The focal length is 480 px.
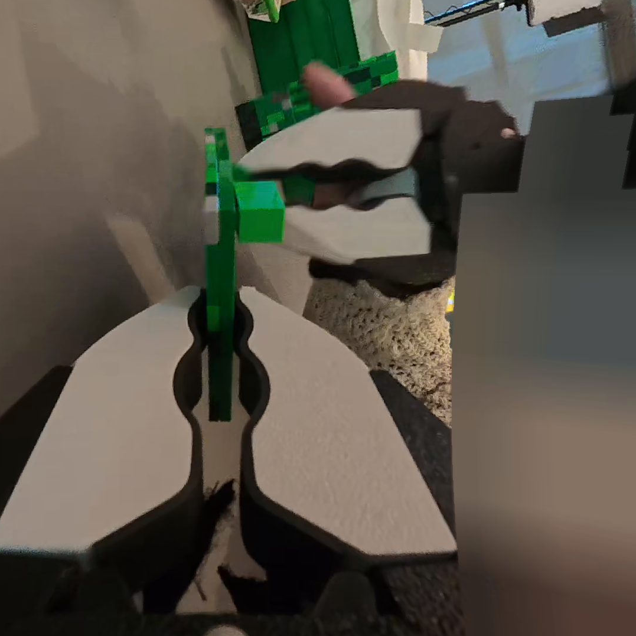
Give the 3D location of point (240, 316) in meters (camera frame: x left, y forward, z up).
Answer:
(0.020, 0.117, 0.000)

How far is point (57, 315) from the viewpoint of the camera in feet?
0.387

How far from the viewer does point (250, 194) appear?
106 mm

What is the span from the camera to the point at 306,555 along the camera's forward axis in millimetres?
69

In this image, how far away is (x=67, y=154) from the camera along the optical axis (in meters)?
0.138

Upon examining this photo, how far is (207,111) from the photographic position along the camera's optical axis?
1.075 feet

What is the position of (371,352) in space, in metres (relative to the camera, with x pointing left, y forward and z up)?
(-0.031, 0.326, -0.023)

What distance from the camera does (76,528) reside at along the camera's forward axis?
0.060 meters

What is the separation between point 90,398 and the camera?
81mm

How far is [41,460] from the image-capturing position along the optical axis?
68 millimetres

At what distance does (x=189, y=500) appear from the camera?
6.7 cm

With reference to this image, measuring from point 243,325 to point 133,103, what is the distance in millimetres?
139

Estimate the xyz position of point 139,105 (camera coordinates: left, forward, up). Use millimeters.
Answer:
(81, 204, 96)
